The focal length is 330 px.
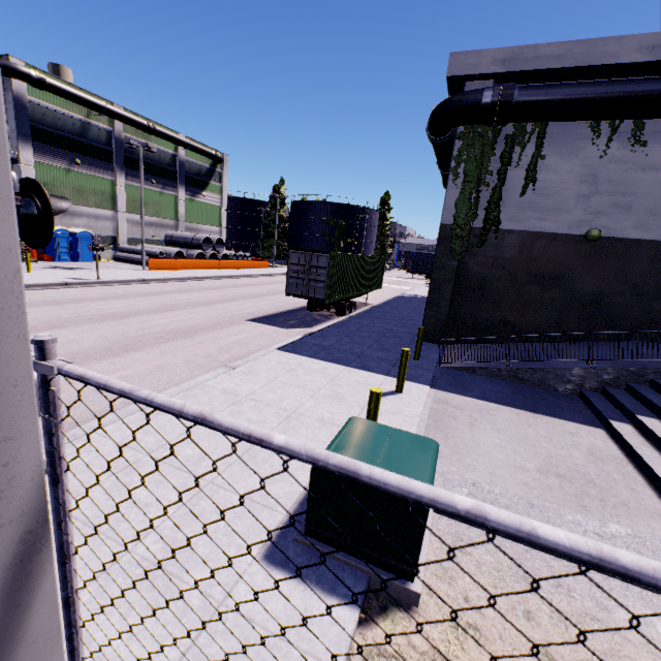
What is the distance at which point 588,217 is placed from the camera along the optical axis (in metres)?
11.9

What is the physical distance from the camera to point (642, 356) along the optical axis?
10211 millimetres

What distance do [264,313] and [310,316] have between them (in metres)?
2.48

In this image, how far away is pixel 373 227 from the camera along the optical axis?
220 ft

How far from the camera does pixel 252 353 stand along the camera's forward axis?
435 inches

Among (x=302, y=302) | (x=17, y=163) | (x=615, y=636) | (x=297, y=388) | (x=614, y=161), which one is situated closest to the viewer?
(x=615, y=636)

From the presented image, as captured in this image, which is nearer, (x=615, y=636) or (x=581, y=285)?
(x=615, y=636)

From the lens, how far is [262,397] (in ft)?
24.9

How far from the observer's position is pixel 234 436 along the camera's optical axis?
0.81m

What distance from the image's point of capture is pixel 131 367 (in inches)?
358

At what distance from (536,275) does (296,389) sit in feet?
34.7

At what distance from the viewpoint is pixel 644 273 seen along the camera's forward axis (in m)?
11.6

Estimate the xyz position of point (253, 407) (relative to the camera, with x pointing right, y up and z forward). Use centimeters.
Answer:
(-165, -165, 707)

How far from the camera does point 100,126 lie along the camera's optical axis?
31.5m

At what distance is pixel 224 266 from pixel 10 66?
2129 cm

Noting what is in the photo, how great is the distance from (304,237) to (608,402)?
60.3 meters

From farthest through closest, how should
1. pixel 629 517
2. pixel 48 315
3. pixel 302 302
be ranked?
pixel 302 302, pixel 48 315, pixel 629 517

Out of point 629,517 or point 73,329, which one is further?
point 73,329

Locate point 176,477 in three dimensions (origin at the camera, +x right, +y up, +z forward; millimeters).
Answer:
(-2239, -2134, 4793)

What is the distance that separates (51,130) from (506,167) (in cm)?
3586

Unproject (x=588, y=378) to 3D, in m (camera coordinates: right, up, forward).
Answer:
(7.64, -1.42, 9.80)

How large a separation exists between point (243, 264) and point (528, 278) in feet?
111

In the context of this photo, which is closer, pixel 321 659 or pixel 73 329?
pixel 321 659
